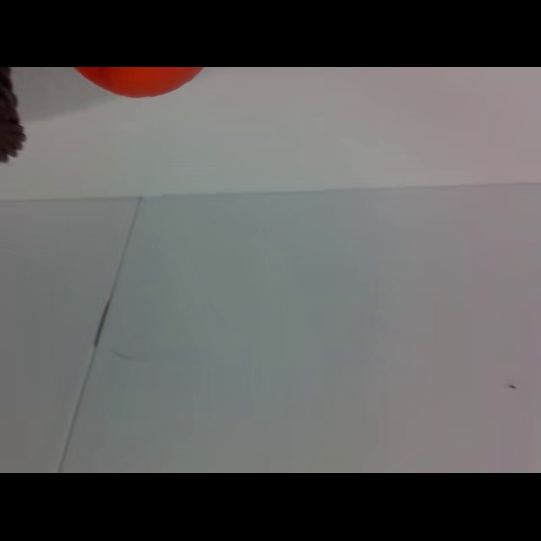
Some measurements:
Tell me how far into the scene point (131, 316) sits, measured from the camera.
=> 48.5 cm.
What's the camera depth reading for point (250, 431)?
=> 40.4 cm.
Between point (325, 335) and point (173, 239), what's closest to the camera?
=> Point (325, 335).
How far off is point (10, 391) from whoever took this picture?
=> 47.2 cm.
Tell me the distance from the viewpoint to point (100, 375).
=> 46.0 cm.
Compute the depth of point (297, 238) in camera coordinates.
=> 48.2 cm.
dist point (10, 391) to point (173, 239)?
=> 20.3 cm.
